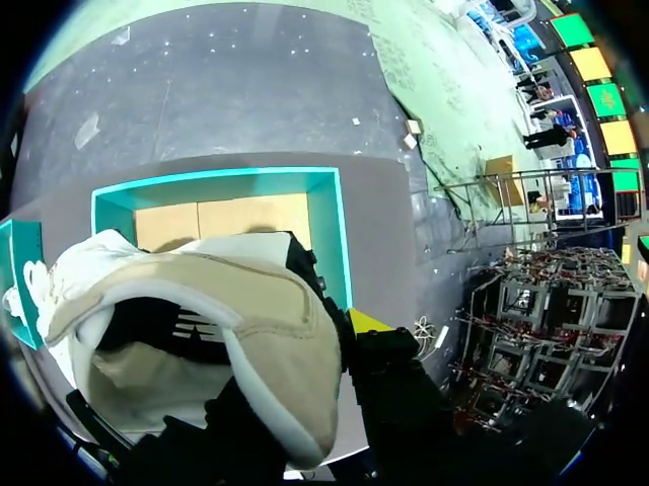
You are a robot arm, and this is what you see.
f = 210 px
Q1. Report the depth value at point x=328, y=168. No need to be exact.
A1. 0.3 metres.

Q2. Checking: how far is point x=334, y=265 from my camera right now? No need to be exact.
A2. 0.3 metres.

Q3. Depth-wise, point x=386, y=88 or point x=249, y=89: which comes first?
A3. Point x=249, y=89.

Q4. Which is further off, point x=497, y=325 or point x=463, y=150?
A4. Point x=463, y=150.

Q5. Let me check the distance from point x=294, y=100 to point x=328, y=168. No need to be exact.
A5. 1.2 metres.

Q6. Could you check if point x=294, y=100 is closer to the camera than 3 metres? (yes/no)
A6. Yes.

